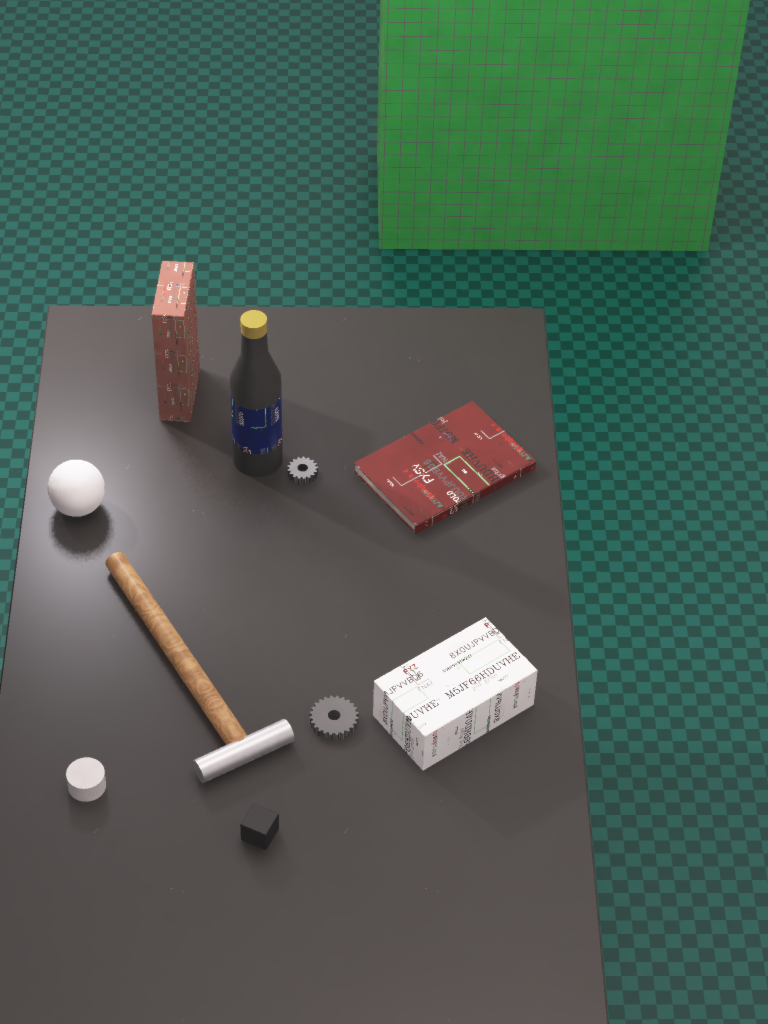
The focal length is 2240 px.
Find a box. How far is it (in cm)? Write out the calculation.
Pixel: (176, 341)
Edge pixels: (171, 261), (180, 421)
Span in the image = √((180 − 171)² + (421 − 261)²) = 160 px
Actual span ≈ 20.0 cm
Distance from the camera = focal length × actual span / span in the image = 2240 × 20.0 / 160 = 280.0 cm
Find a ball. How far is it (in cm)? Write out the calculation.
Pixel: (76, 488)
Edge pixels: (48, 488), (104, 488)
Span in the image = 104 − 48 = 56 px
Actual span ≈ 6.5 cm
Distance from the camera = focal length × actual span / span in the image = 2240 × 6.5 / 56 = 260.0 cm
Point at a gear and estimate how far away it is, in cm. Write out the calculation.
Pixel: (337, 725)
Edge pixels: (310, 718), (357, 718)
Span in the image = 357 − 310 = 47 px
Actual span ≈ 5.1 cm
Distance from the camera = focal length × actual span / span in the image = 2240 × 5.1 / 47 = 243.1 cm
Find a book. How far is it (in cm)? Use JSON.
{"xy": [444, 466], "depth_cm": 269.2}
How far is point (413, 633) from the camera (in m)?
2.54
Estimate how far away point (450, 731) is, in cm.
239.2
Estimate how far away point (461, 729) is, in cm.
240.4
